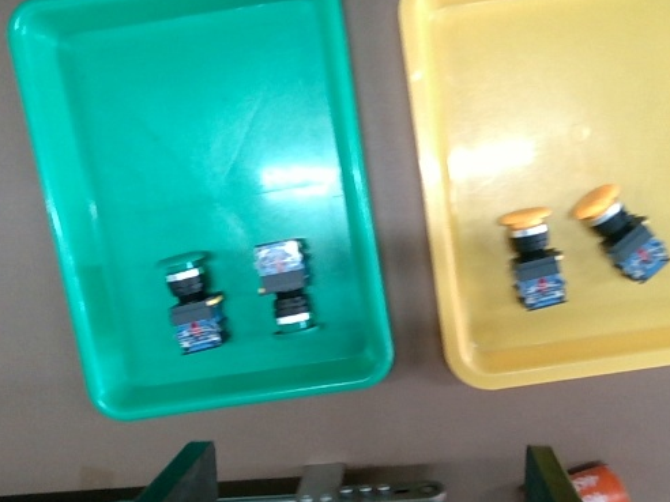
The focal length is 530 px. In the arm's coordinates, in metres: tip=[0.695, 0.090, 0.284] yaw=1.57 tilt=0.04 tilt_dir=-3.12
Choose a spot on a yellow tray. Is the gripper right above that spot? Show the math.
Yellow tray: at (597, 89)
Spot straight below the gripper: (395, 311)
Error right in the picture ≈ 0.166 m
Error up in the picture ≈ 0.182 m
Picture right, in the arm's axes = (cos(yaw), sin(yaw)) = (cos(1.57), sin(1.57)) = (0.001, 1.000)
Picture up, in the arm's axes = (-sin(yaw), cos(yaw)) = (-1.000, 0.001)
Move = error right × picture right + error up × picture up = 0.166 × (0.001, 1.000) + 0.182 × (-1.000, 0.001) = (-0.182, 0.166) m
New position = tip + move = (0.695, 0.090) + (-0.182, 0.166) = (0.513, 0.256) m
Distance to move = √((-0.182)² + 0.166²) = 0.246 m
Lined up (within 0.02 m)? 0.246 ≥ 0.02, so no
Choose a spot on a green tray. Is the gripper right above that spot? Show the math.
Green tray: at (189, 102)
Spot straight below the gripper: (395, 311)
Error right in the picture ≈ -0.165 m
Error up in the picture ≈ 0.174 m
Picture right, in the arm's axes = (cos(yaw), sin(yaw)) = (cos(1.57), sin(1.57)) = (0.001, 1.000)
Picture up, in the arm's axes = (-sin(yaw), cos(yaw)) = (-1.000, 0.001)
Move = error right × picture right + error up × picture up = -0.165 × (0.001, 1.000) + 0.174 × (-1.000, 0.001) = (-0.174, -0.165) m
New position = tip + move = (0.695, 0.090) + (-0.174, -0.165) = (0.521, -0.075) m
Distance to move = √((-0.174)² + (-0.165)²) = 0.240 m
Lined up (within 0.02 m)? 0.240 ≥ 0.02, so no
